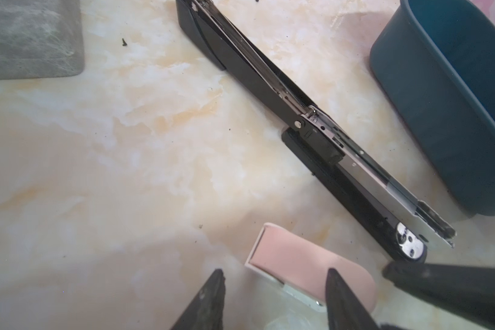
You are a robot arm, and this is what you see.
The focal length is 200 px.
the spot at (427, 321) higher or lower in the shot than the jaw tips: lower
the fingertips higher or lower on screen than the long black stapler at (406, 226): lower
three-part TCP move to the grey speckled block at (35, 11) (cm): 13 to the left, then 11 up, then 8 forward
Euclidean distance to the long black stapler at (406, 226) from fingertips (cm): 11
